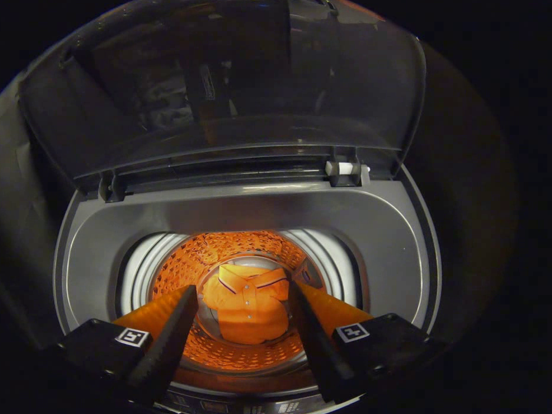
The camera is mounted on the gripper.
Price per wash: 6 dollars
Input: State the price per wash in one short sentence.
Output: The price per wash is 6 dollars.
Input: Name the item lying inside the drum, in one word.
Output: Shirt
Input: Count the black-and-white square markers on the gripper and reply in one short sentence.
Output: There are two square markers on the gripper.
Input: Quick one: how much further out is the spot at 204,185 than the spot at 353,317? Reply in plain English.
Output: How much farther the spot at 204,185 is than the spot at 353,317 from the camera: 64 millimetres.
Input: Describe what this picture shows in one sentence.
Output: Two dark gripper fingers reach towards an open top-loading washing machine with an orange-looking collared shirt in its drum.
